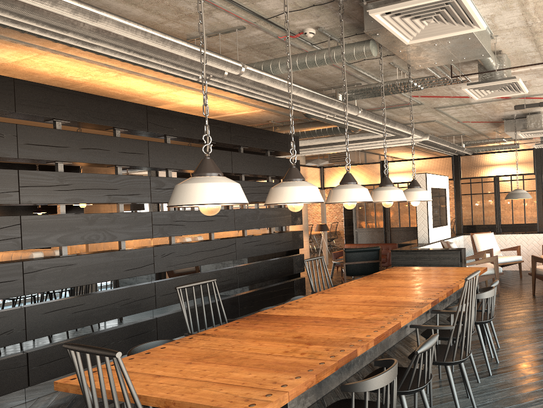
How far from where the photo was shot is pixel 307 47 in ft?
15.0

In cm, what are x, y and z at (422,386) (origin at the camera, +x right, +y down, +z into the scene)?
(83, 105, 247)

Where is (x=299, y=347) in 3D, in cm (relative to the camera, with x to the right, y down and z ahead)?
(15, 76, 246)

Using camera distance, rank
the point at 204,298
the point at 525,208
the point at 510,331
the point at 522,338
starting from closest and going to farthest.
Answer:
the point at 522,338 < the point at 510,331 < the point at 204,298 < the point at 525,208

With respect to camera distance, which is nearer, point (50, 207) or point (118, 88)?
point (118, 88)

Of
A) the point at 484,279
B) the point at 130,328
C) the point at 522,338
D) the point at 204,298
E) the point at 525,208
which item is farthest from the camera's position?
the point at 525,208

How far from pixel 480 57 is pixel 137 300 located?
4.27 m

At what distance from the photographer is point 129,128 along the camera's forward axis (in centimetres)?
547

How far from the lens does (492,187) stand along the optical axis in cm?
1082

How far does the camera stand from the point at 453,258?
6.43 metres

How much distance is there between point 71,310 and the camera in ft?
16.2

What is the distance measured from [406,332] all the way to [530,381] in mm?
1412

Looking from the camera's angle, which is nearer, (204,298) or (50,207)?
(204,298)

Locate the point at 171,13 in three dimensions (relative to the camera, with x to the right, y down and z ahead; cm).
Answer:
(-74, -148, 400)

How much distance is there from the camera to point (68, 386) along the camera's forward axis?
7.86ft

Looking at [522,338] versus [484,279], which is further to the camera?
[484,279]

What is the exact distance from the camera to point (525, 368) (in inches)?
142

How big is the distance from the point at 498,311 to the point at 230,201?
192 inches

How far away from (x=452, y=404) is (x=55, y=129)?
4219 millimetres

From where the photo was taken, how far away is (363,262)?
848 cm

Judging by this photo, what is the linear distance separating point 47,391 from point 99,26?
3.26 m

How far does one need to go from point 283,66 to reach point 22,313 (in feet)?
9.98

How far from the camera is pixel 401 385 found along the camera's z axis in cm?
247
